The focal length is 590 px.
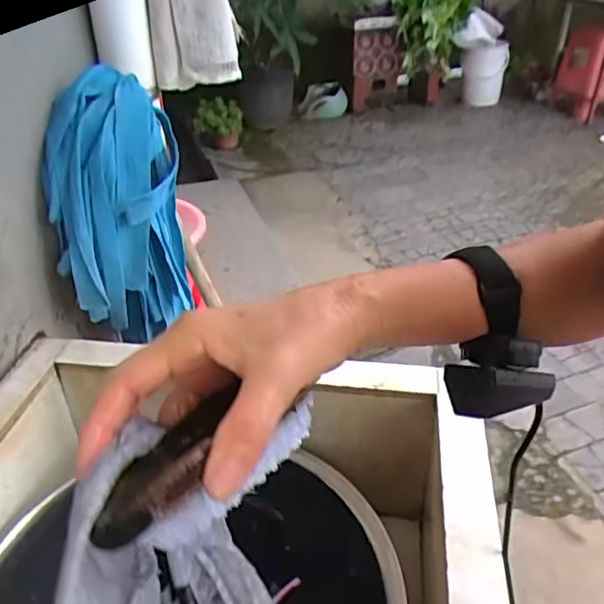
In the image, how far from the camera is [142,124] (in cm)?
67.7

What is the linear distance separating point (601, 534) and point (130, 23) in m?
1.429

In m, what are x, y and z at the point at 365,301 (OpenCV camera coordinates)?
(0.033, 0.000, 0.300)

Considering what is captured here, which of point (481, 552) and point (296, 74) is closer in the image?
point (481, 552)

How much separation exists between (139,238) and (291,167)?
2.243 metres

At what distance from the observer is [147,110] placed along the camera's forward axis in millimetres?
689

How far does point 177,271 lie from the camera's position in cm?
80.2

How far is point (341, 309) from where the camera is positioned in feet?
0.965

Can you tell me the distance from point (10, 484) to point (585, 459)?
141.8 centimetres

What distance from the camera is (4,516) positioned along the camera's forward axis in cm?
61.3

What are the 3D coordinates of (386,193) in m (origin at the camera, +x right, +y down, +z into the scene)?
(0.406, -0.519, 2.820)

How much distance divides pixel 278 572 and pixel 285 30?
2.085m

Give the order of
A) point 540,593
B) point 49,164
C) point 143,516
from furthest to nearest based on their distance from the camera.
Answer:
point 540,593 > point 49,164 > point 143,516

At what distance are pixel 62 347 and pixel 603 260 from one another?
0.598m

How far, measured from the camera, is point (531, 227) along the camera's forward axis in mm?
2582

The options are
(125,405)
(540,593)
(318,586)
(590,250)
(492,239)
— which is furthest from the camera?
(492,239)

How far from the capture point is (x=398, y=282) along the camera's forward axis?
1.029 ft

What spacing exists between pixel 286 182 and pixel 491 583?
7.889 ft

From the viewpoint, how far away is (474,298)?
332 millimetres

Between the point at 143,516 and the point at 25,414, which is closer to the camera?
the point at 143,516

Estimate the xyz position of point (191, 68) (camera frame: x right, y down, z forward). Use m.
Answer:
(-0.144, -0.305, 0.770)

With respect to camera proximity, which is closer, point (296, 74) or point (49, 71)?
point (49, 71)

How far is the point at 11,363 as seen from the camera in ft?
2.239
